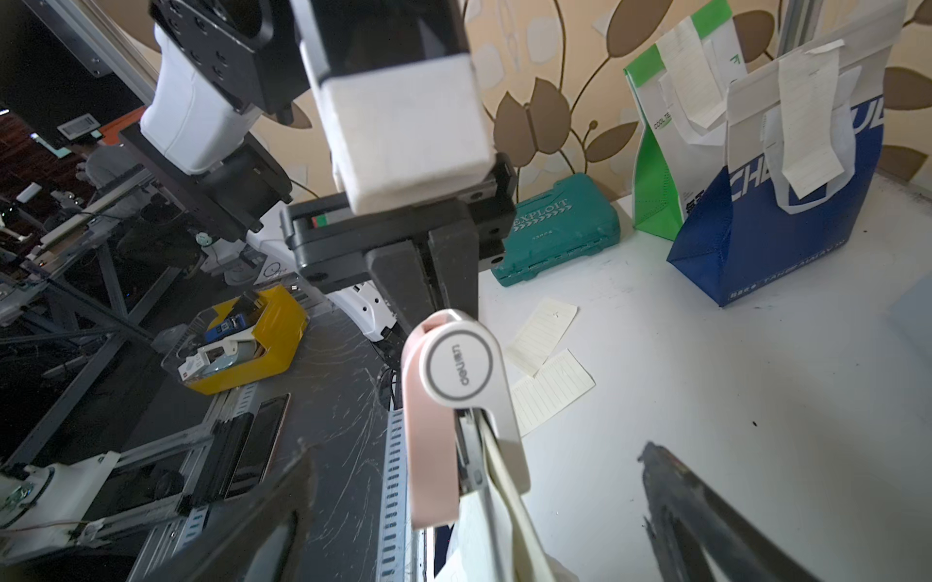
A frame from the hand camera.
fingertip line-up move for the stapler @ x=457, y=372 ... left 0.6 cm / up 1.0 cm
